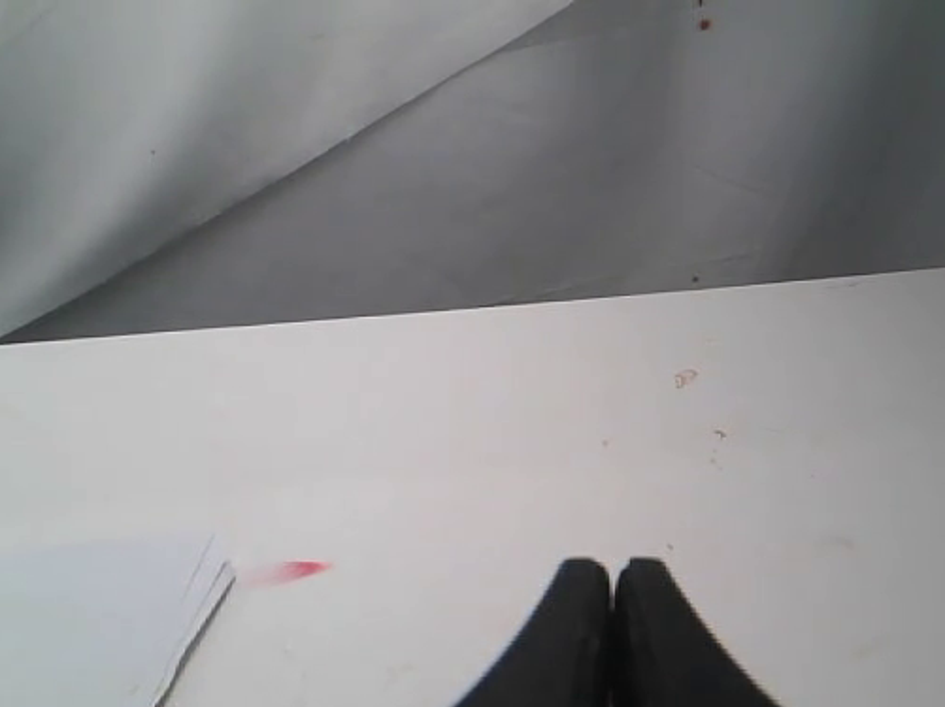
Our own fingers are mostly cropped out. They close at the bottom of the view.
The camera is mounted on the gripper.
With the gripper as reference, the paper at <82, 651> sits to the left.
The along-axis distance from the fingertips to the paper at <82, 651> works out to 24 cm.
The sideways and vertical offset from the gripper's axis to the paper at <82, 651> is 22 cm to the left and 16 cm down.
